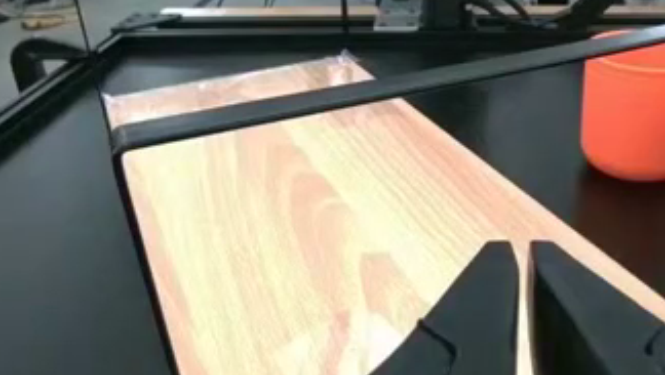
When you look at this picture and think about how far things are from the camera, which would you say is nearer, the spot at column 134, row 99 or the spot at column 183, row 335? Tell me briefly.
The spot at column 183, row 335 is the nearer one.

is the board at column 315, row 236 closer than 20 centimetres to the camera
no

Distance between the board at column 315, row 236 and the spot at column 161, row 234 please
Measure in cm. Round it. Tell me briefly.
My estimate is 8 centimetres.

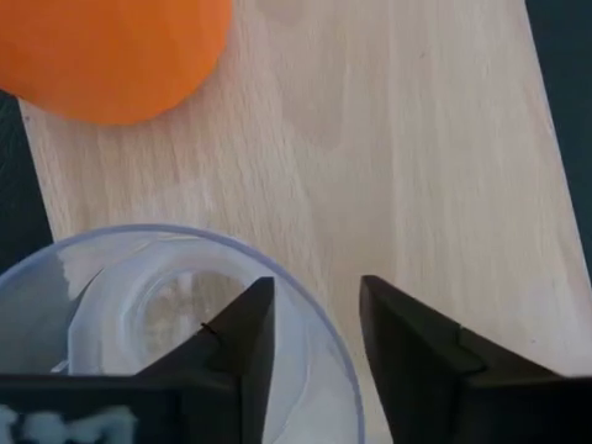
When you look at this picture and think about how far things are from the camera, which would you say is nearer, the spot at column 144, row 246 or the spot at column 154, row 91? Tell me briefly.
The spot at column 154, row 91 is the nearer one.

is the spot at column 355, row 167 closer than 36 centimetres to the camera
yes

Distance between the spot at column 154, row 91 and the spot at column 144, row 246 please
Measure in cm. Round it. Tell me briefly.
My estimate is 5 centimetres.

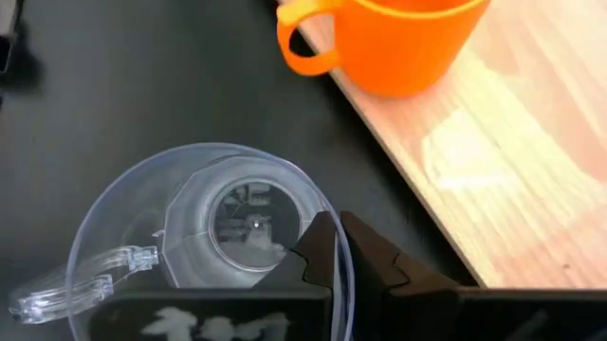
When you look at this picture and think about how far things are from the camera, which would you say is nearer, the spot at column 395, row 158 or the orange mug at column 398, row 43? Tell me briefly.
The orange mug at column 398, row 43 is the nearer one.

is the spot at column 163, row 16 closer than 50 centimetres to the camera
yes

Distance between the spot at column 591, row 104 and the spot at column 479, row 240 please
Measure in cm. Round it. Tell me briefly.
My estimate is 12 centimetres.

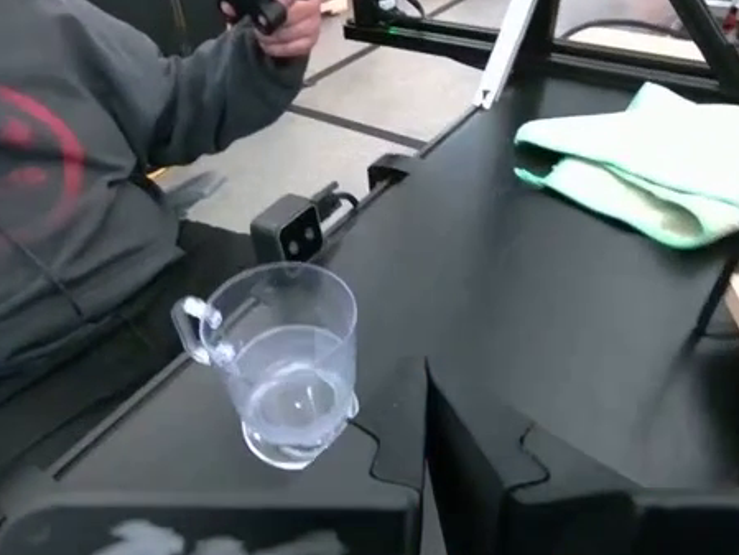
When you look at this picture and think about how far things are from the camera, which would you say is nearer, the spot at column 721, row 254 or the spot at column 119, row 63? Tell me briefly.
The spot at column 721, row 254 is the nearer one.

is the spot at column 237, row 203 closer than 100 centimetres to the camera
no

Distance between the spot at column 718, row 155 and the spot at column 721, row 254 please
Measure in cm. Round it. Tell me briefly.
My estimate is 10 centimetres.

